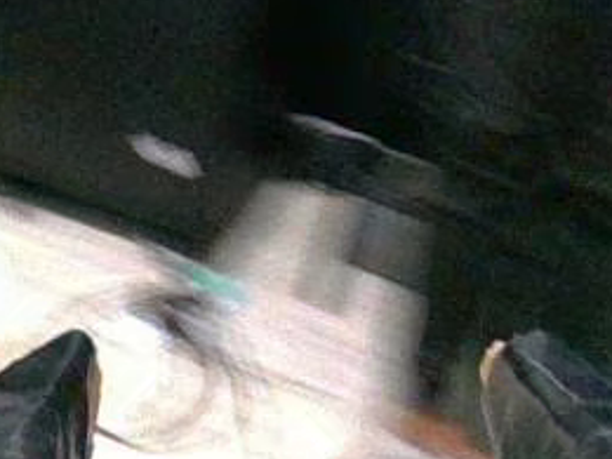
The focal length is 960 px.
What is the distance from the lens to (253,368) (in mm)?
1279

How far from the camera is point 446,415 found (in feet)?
3.555

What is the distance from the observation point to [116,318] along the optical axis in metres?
1.313

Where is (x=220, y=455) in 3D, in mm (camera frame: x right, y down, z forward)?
(-105, 273, 1150)

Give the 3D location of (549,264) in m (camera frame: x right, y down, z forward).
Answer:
(0.239, 0.036, 0.986)

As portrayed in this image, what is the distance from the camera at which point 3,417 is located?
0.260 ft

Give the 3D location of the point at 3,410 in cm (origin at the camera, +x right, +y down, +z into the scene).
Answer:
(-2.6, 1.6, 8.1)

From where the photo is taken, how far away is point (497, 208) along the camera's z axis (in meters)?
0.975

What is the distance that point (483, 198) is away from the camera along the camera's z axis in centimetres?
97.2

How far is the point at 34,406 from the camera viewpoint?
8.1 centimetres

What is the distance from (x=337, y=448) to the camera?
3.890 ft

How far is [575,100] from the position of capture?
0.915m
